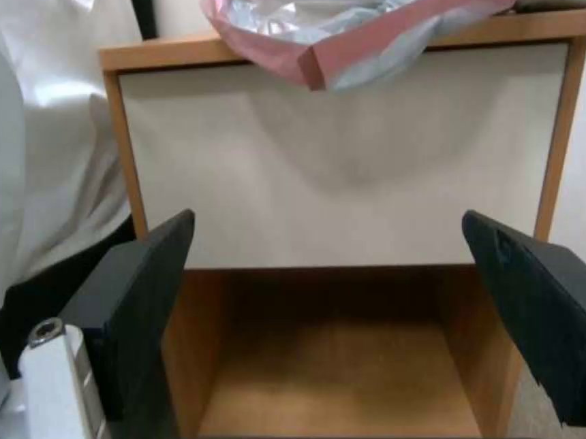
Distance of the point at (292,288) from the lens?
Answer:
The depth is 25.9 in.
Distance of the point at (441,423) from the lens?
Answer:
The depth is 17.0 in.
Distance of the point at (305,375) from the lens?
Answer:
The depth is 19.9 in.
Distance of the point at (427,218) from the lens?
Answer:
The depth is 11.4 in.
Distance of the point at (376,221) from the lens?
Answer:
The depth is 11.6 in.
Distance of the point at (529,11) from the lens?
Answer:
The depth is 9.3 in.
